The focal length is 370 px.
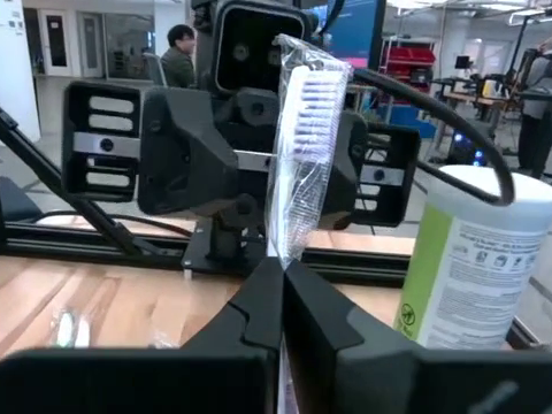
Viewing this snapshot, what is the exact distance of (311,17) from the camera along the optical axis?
20.5 cm

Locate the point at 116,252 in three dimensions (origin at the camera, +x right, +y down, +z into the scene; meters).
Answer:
(-0.239, 0.068, 0.538)

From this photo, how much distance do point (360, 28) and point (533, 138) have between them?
391.1cm

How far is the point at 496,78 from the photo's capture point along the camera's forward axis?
4522 mm

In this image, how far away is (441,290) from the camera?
1.236 ft

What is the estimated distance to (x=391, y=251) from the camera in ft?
2.146

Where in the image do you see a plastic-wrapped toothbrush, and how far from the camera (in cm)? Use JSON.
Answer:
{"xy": [305, 115], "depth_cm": 11.4}

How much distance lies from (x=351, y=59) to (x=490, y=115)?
4452 mm

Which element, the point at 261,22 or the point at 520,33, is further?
the point at 520,33

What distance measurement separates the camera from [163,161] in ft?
0.568

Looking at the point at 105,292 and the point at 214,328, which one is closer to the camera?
the point at 214,328

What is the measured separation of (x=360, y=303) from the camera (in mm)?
525

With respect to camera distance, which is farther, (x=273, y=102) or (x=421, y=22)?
(x=421, y=22)

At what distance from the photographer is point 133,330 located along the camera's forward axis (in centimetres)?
42.1

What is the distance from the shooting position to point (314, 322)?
0.068m

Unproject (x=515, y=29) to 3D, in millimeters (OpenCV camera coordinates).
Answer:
(2923, -2177, 4768)

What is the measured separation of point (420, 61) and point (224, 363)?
578.1 centimetres

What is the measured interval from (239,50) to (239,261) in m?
0.380
